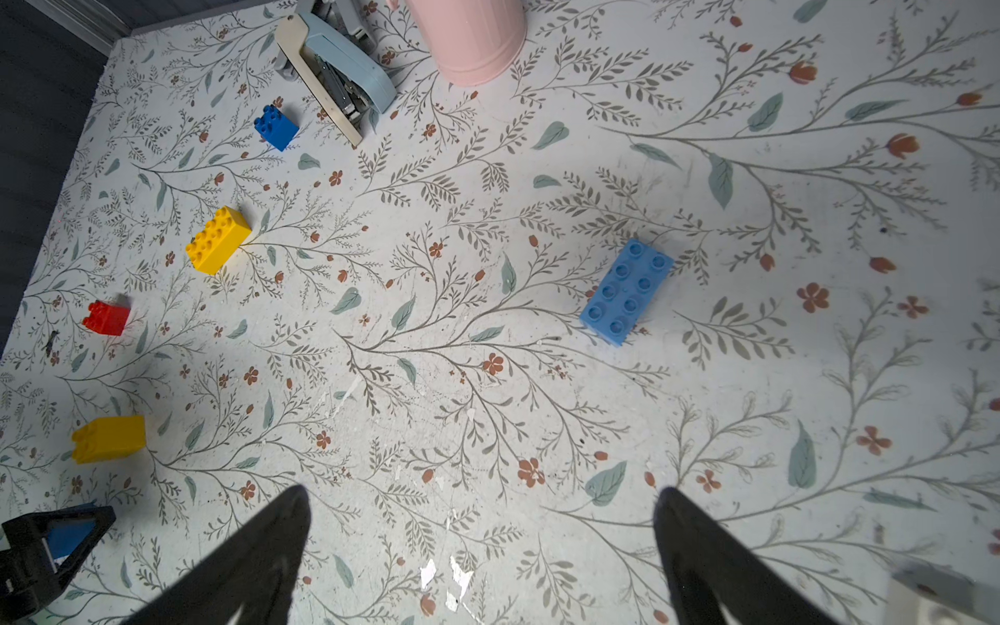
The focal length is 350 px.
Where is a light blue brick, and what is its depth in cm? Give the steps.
Location: (628, 292)
Edge pixels: (598, 334), (653, 248)
Size in pixels = sqrt((653 - 598)^2 + (334 - 248)^2) = 102 px
Actual size: about 6.6 cm
Depth = focal length * actual size / size in pixels = 350 * 6.6 / 102 = 22.6 cm
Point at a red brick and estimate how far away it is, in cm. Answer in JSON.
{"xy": [105, 318], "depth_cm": 39.3}
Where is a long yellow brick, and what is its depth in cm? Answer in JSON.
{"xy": [217, 240], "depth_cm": 36.4}
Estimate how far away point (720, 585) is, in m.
0.07
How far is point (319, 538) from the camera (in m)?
0.28
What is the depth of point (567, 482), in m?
0.24
